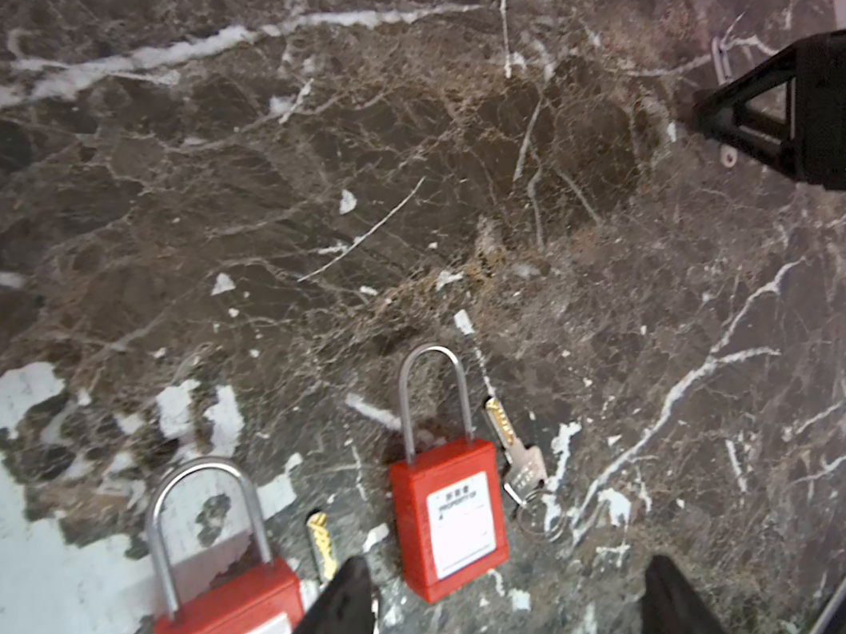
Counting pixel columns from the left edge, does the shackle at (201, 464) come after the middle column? no
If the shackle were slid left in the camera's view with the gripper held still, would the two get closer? no
